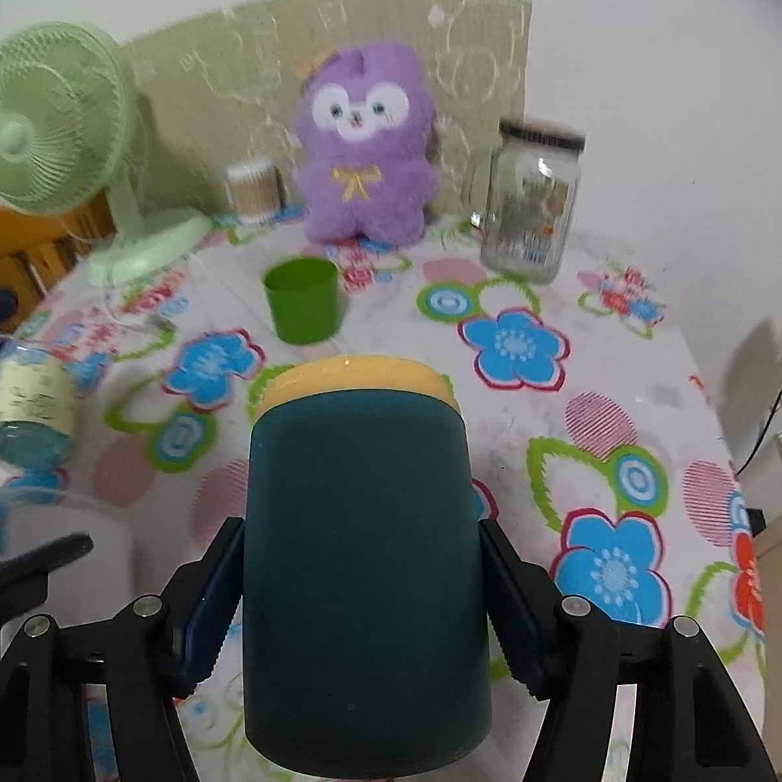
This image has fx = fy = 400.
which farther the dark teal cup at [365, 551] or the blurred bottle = the blurred bottle
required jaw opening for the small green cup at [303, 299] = 1.9 inches
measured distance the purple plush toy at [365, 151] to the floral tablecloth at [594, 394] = 11.0 inches
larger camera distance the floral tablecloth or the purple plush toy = the purple plush toy
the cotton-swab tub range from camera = 15.6 inches
